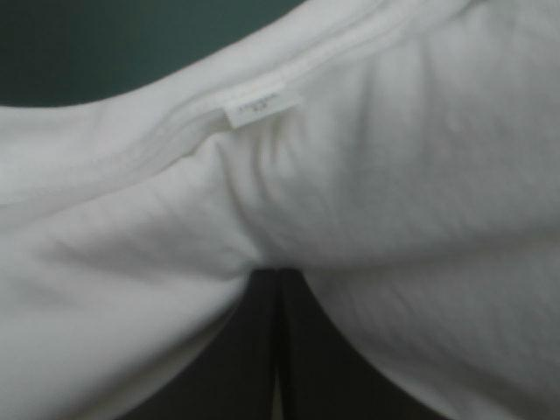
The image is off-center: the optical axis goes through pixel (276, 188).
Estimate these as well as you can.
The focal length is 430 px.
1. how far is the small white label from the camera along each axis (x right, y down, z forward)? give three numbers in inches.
(-0.2, -0.9, 4.6)
